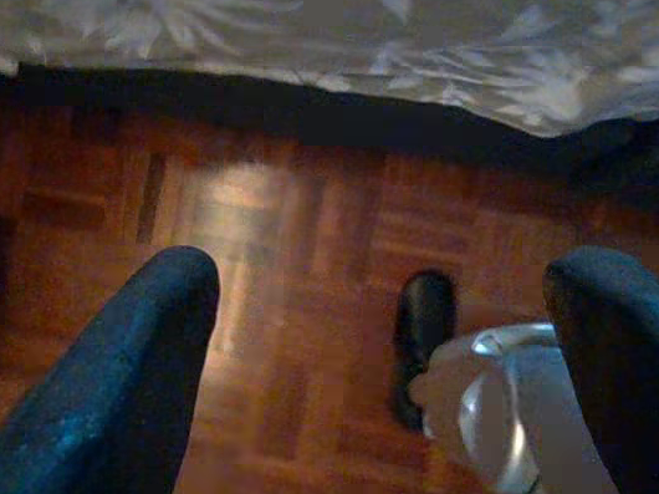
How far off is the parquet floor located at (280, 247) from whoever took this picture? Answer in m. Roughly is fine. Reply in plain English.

The camera is 0.69 m from the parquet floor located at (280, 247).

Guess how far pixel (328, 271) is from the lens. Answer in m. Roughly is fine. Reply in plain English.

Around 0.69 m.

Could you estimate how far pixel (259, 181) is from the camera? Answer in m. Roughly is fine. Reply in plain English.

Maybe 0.69 m.

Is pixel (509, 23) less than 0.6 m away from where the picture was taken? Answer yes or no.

yes

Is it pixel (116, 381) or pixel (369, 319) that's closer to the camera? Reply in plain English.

Closer: pixel (116, 381)

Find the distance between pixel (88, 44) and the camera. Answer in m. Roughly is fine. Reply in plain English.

0.34 m, roughly.

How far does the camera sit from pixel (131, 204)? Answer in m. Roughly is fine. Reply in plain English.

About 0.71 m.

